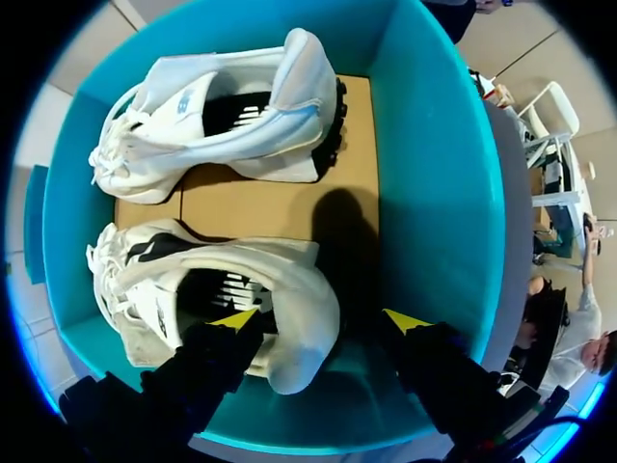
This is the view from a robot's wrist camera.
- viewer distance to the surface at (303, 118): 9.7 cm
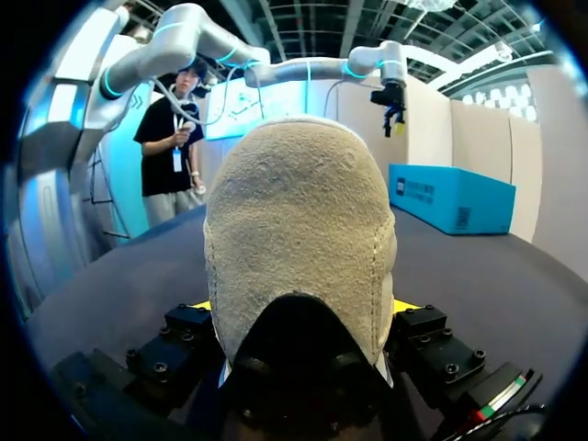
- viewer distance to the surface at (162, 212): 91.0 cm
